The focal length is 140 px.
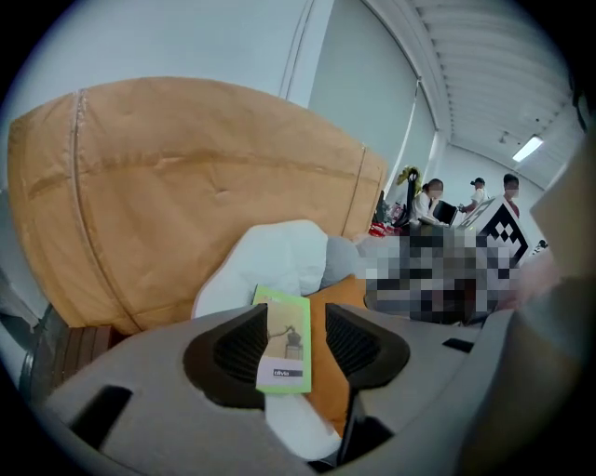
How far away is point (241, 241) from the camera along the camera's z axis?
0.429 meters

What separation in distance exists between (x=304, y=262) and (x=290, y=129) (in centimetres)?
51.5

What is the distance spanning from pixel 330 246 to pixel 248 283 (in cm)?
41.4

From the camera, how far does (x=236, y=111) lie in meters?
0.320

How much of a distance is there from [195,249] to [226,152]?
1.131 feet

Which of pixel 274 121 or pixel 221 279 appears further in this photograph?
pixel 274 121

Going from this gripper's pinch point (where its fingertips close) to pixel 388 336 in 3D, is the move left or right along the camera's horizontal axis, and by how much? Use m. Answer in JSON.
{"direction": "right", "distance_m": 0.031}

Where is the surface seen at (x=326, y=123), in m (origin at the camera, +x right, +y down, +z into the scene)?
(0.121, -0.486, 0.504)

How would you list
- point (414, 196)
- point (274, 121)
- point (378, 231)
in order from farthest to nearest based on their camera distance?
point (414, 196), point (378, 231), point (274, 121)

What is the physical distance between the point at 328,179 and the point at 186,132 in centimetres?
59.8

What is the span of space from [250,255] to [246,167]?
291mm

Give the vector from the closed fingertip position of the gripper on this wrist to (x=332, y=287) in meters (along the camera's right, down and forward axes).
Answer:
(0.137, 0.163, 0.446)

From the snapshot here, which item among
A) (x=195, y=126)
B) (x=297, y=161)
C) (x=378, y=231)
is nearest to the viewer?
(x=195, y=126)

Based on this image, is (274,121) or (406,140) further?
(406,140)

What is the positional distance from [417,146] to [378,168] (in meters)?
1.863

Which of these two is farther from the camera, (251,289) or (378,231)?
(378,231)

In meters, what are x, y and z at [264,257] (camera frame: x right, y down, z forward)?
(-0.111, 0.069, 0.447)

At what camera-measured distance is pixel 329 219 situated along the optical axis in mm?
796

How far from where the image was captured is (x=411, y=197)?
1.349 m

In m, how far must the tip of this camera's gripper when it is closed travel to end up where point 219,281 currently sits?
0.323

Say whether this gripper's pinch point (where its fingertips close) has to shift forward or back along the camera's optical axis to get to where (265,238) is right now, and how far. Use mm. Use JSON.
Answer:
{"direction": "forward", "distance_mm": 362}

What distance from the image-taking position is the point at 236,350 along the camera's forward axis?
0.205 ft

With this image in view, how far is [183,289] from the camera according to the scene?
17.83 inches

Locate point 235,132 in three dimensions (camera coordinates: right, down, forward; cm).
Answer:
(-19.3, -31.9, 35.4)

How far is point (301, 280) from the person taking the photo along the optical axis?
557mm

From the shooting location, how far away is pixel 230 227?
19.21 inches

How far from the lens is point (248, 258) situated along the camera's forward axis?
41.3cm
